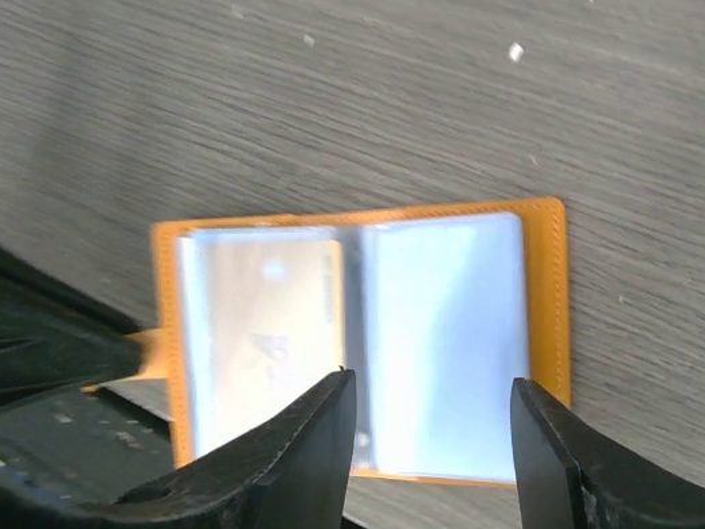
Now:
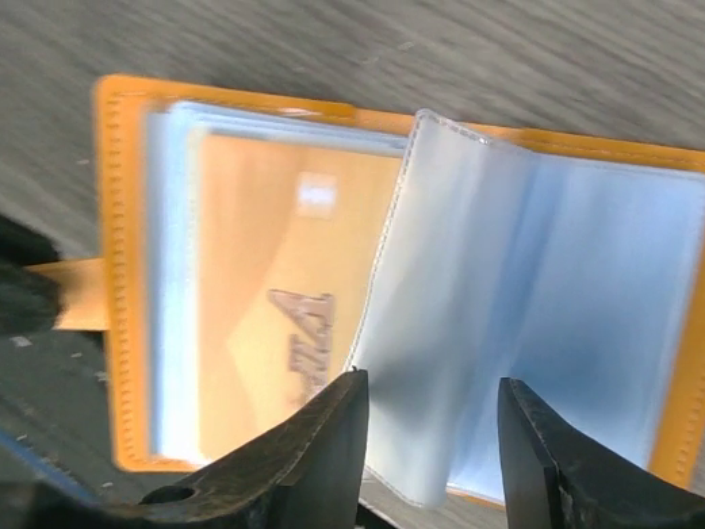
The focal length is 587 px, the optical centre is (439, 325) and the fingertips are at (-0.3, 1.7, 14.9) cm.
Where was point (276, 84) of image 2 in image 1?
[229, 210]
